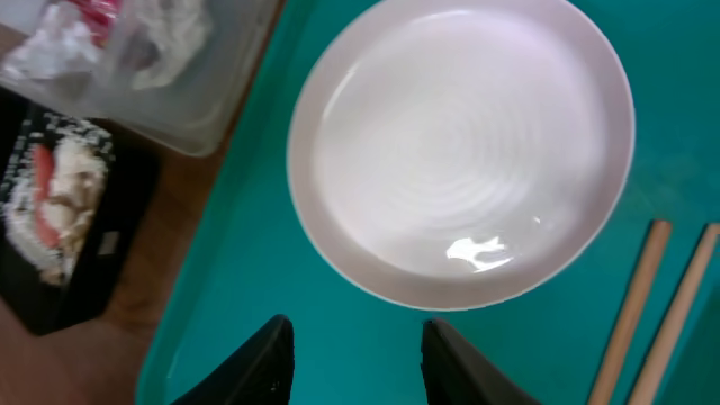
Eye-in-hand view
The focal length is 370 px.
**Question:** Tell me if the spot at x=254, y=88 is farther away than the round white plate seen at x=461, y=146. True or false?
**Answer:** True

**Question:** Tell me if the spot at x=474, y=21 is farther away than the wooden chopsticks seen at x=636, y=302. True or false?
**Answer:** True

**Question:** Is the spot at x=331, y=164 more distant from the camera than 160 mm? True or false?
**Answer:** True

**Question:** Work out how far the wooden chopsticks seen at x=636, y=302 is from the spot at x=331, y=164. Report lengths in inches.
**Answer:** 7.1 in

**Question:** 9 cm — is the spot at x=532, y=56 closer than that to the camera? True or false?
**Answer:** False

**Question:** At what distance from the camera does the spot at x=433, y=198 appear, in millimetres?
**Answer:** I'd say 213 mm.

